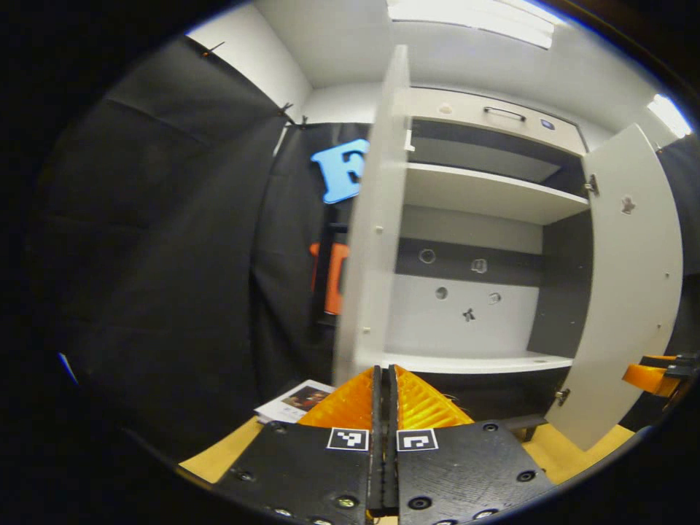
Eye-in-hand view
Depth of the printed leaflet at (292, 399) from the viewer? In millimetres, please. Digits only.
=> 447
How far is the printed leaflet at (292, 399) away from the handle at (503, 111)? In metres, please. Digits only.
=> 0.901
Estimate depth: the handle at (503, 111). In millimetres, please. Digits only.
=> 334
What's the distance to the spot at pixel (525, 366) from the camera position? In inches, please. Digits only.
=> 13.0
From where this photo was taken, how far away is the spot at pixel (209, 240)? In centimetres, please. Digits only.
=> 60.0
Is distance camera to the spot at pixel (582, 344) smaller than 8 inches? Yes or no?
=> No.
